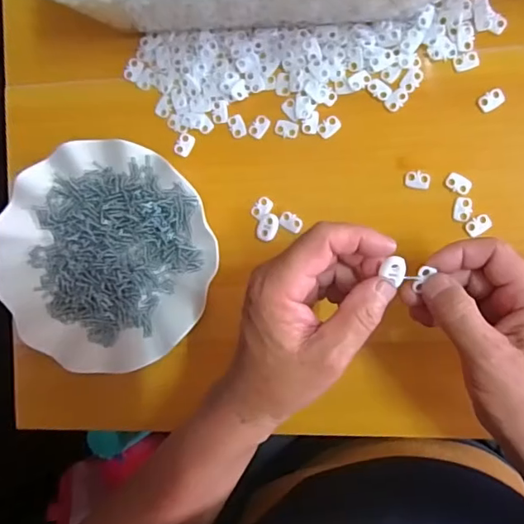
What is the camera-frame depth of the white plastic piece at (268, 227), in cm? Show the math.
Edge pixels: (267, 213), (267, 241)
Real size across the line of sight ≈ 2.3 cm
Apparent size = 241 - 213 = 28 px
Focal length ≈ 510 px
Distance from the camera = focal length × real size / apparent size = 510 × 2.3 / 28 = 41.9 cm
